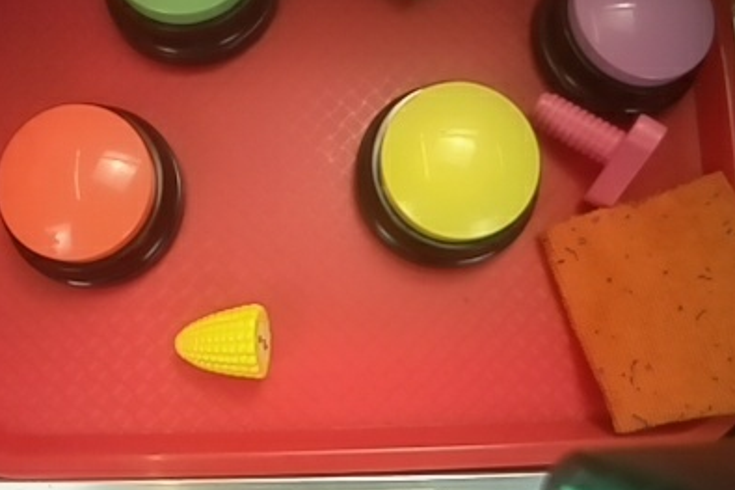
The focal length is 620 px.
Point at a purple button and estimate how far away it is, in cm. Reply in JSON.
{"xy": [635, 15], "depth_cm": 29.4}
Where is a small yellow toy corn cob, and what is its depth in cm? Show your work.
Position in the image: (224, 340)
Opposite edges: (173, 341), (270, 341)
Size in the image = 270 - 173 = 97 px
Actual size ≈ 4.6 cm
Depth = focal length * actual size / size in the image = 620 * 4.6 / 97 = 29.4 cm
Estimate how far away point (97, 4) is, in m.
0.313
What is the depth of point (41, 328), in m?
0.300
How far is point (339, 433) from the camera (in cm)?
30.1
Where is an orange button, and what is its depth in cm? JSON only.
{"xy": [84, 187], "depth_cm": 26.6}
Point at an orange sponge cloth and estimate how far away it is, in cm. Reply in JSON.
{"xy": [681, 300], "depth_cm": 30.1}
